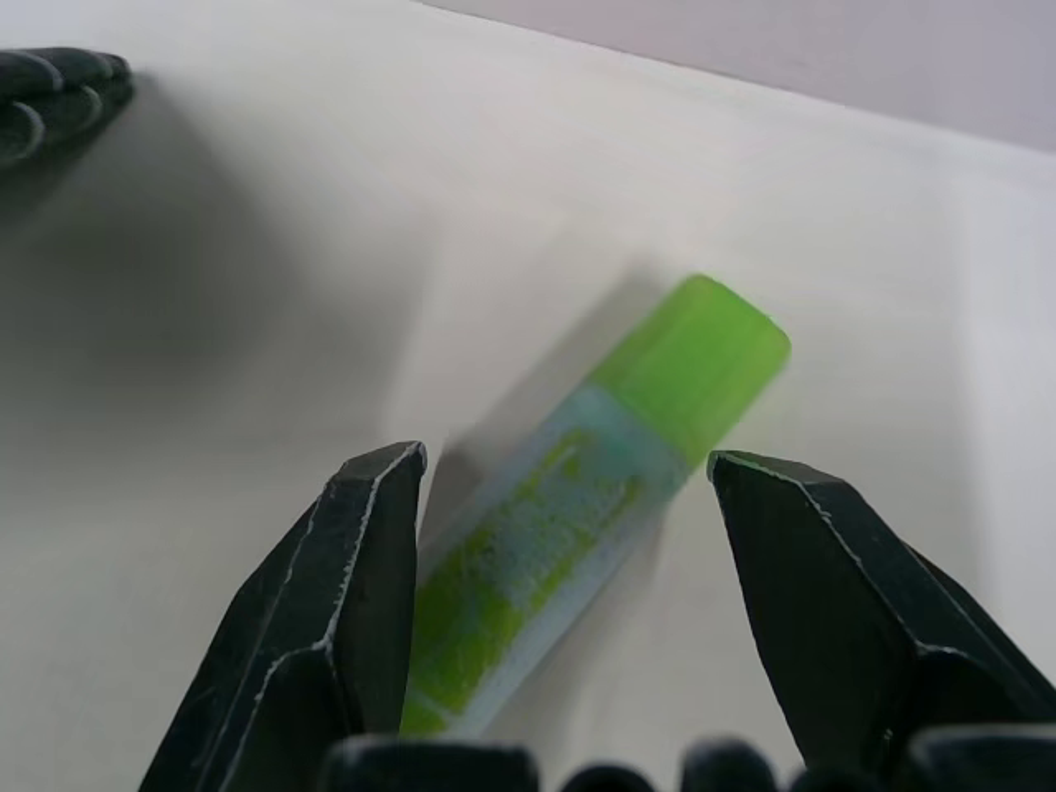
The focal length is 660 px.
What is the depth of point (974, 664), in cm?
5.8
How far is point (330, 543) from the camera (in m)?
0.07
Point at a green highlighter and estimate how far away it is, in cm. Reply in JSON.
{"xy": [525, 553], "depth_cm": 10.6}
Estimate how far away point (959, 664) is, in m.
0.06
